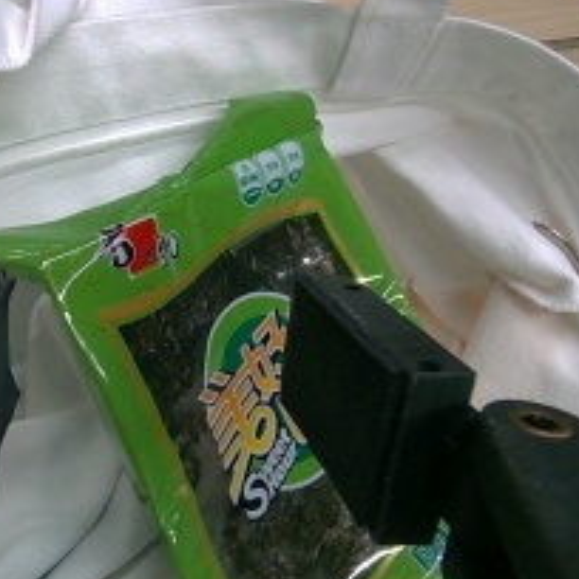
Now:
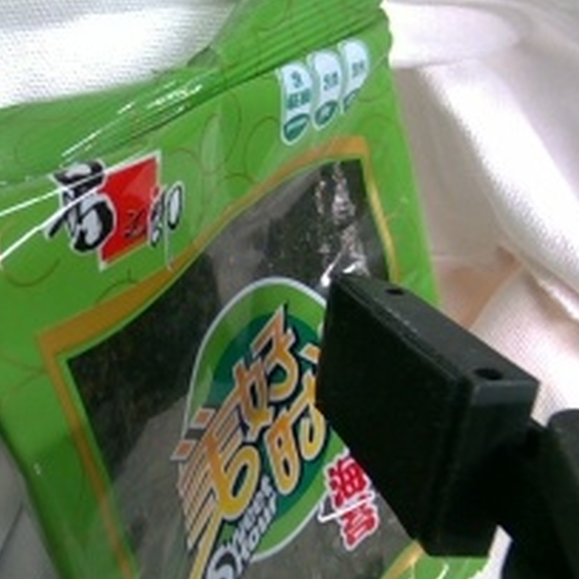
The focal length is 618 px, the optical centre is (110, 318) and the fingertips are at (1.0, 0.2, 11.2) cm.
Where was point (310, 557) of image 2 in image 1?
[337, 497]
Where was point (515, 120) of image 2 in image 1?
[460, 172]
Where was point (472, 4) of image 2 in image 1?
[396, 103]
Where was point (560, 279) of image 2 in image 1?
[524, 279]
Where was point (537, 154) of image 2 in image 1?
[485, 193]
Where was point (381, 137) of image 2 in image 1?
[331, 197]
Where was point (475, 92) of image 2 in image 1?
[422, 159]
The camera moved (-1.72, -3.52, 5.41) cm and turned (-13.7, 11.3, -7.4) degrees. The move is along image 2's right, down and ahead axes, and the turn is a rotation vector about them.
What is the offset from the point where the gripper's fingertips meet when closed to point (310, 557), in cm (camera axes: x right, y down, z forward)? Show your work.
In image 1: (337, 497)
Lens distortion: small
Without the rotation = (337, 497) rotated by (13.7, -11.3, 7.4) degrees = (187, 357)
Shift in y = 357 - 557 = -200 px
Pixels from centre = 357 - 318 = 39 px
Depth = (focal length * move down - pixels from centre * move ahead) / shift = (618 * (-3.52) - 39 * 5.41) / (-200) = (-2175.36 - 210.99) / (-200) = -2386.35 / (-200) = 11.9 cm
Right of the camera = (x - centre x) * depth / focal length = (310 - 110) * 11.9 / 618 = 3.9 cm
Down from the camera = (y - centre y) * depth / focal length = (557 - 318) * 11.9 / 618 = 4.6 cm
From the fingertips = (right, down, depth) - fingertips = (3.9, 4.6, 11.9) - (1.0, 0.2, 11.2) = (2.9, 4.4, 0.7) cm
Would closing now pinch that exact spot? no
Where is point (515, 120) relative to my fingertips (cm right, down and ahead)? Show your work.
In image 1: (460, 172)
Lens distortion: small
Without the rotation = (460, 172) rotated by (13.7, -11.3, 7.4) degrees = (358, 65)
Shift in x = 358 - 515 = -157 px
Pixels from centre = 358 - 110 = 248 px
Depth = (focal length * move right - pixels from centre * move ahead) / shift = (618 * (-1.72) - 248 * 5.41) / (-157) = (-1062.96 - 1341.68) / (-157) = -2404.64 / (-157) = 15.3 cm
Right of the camera = (x - centre x) * depth / focal length = (515 - 110) * 15.3 / 618 = 10.0 cm
Down from the camera = (y - centre y) * depth / focal length = (120 - 318) * 15.3 / 618 = -4.9 cm
From the fingertips = (right, down, depth) - fingertips = (10.0, -4.9, 15.3) - (1.0, 0.2, 11.2) = (9.0, -5.1, 4.1) cm
Would closing now pinch that exact spot? no
